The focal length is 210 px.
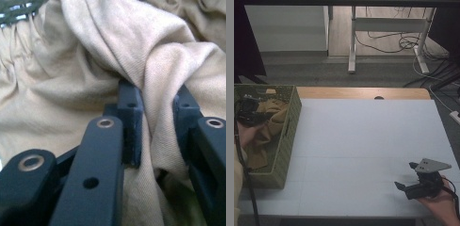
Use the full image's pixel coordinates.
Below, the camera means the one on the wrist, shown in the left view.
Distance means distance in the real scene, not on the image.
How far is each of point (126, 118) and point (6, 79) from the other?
0.421 ft

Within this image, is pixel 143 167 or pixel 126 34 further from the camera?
pixel 126 34

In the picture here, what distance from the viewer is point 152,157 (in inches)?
3.51

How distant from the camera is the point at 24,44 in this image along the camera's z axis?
18.0 centimetres

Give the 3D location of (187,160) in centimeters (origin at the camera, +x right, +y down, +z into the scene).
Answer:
(3.3, 2.1, 8.7)

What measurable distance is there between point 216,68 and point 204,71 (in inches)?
0.45

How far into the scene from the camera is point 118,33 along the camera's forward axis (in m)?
0.107

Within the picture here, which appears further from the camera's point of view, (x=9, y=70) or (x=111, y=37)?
(x=9, y=70)

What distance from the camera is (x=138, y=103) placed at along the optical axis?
0.090 m

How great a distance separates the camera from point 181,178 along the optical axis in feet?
0.279

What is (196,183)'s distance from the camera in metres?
0.076

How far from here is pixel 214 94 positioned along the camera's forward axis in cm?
11.4

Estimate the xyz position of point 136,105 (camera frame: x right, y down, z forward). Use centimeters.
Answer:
(1.0, -0.4, 8.9)

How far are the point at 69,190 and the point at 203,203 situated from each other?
49mm

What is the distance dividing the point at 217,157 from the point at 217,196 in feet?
0.040

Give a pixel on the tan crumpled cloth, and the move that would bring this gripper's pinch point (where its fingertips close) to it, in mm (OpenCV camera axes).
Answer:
(199,60), offset (31, -24, 2)

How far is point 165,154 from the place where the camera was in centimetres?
8.6

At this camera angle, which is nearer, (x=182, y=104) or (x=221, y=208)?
(x=221, y=208)
